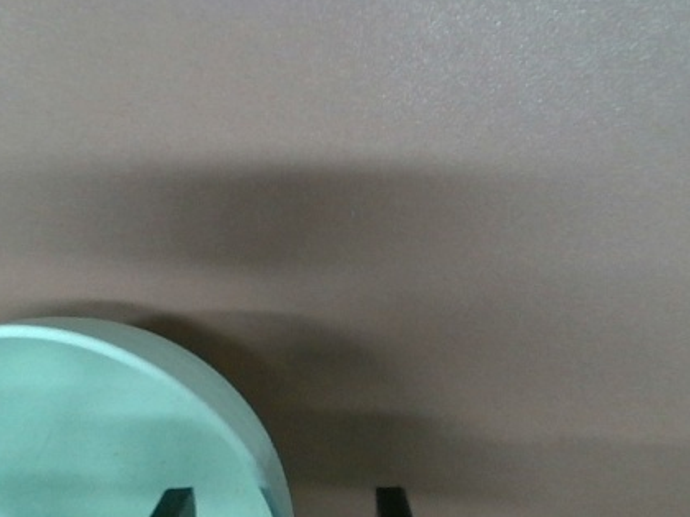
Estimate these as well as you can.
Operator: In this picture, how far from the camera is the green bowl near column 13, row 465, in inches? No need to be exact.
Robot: 7 inches
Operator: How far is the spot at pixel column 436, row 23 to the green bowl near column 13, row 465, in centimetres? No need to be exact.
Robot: 18 centimetres
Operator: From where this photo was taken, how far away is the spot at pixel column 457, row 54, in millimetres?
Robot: 177 millimetres
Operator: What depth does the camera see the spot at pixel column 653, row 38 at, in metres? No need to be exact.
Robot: 0.17 metres
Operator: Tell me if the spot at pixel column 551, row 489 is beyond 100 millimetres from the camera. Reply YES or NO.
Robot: YES
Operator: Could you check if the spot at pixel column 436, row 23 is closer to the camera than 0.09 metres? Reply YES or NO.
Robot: NO
